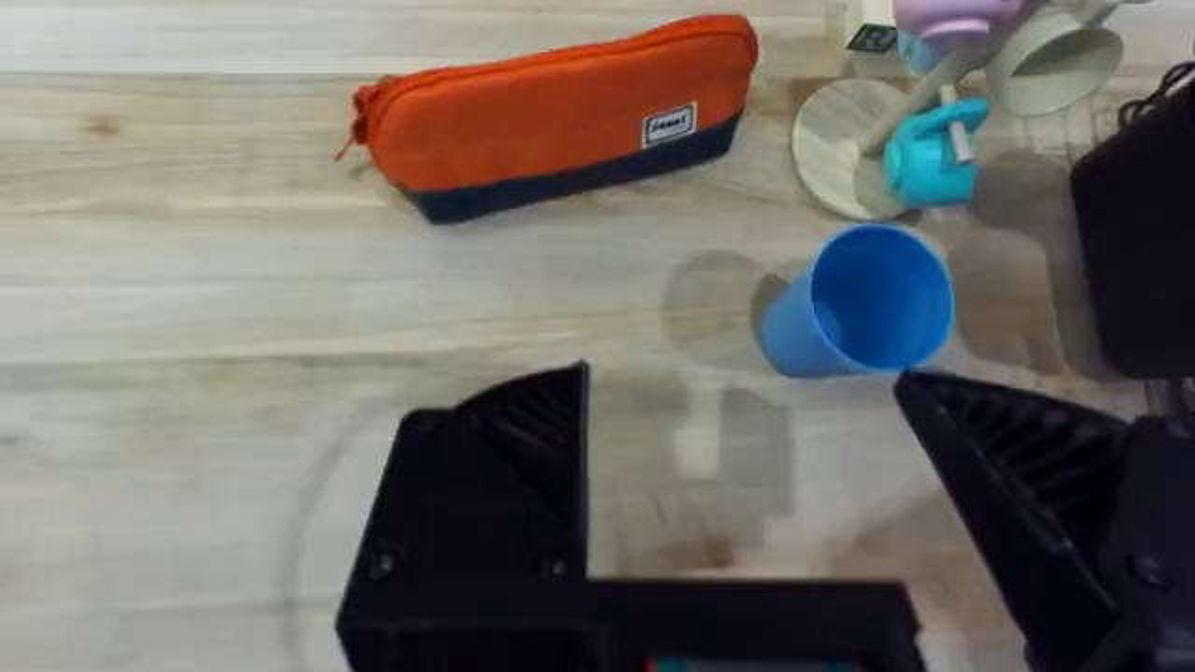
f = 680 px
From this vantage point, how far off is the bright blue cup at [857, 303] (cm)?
It's roughly 40.8cm from the lens.
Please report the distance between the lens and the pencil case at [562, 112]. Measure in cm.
Estimated at 36.9cm.
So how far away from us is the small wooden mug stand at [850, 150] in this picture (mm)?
I'd say 458mm.
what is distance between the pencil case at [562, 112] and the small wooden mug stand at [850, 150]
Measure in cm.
Approximately 21.0cm.
